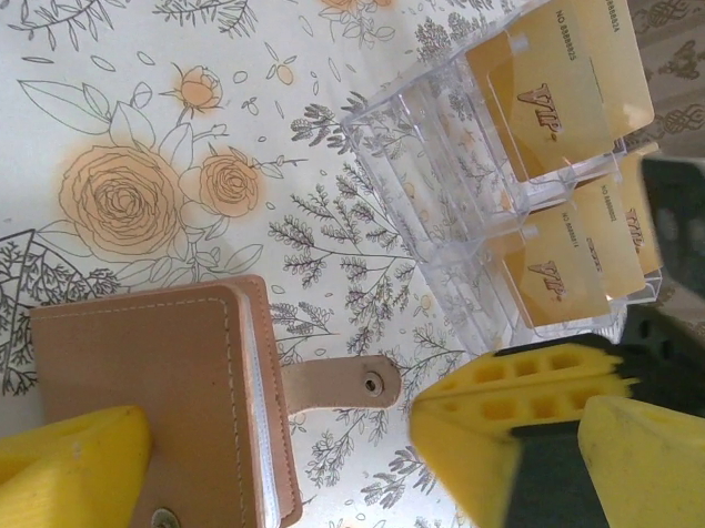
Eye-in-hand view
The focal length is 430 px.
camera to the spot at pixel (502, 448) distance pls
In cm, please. 11.0
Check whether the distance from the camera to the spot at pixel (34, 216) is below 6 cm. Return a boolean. false
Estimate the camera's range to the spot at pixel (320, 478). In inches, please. 7.7
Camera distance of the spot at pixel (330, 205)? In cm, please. 21.7
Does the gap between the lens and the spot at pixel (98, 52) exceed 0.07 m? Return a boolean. true
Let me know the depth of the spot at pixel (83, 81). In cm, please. 14.4
